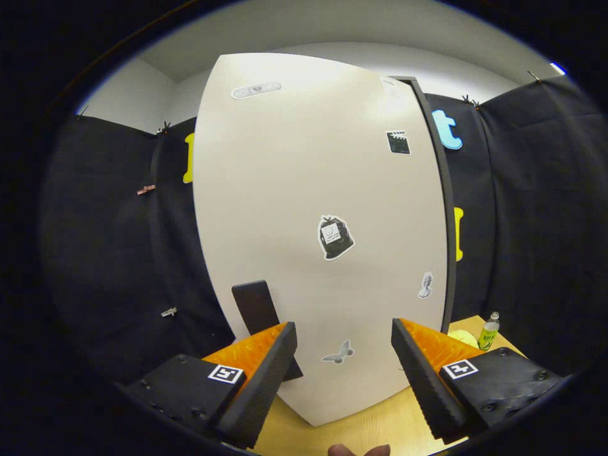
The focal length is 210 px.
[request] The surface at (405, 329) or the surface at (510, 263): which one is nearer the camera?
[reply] Going with the surface at (405, 329).
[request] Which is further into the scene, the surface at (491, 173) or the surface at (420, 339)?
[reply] The surface at (491, 173) lies farther out.
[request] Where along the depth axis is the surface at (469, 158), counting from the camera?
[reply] 69.8 cm from the camera.
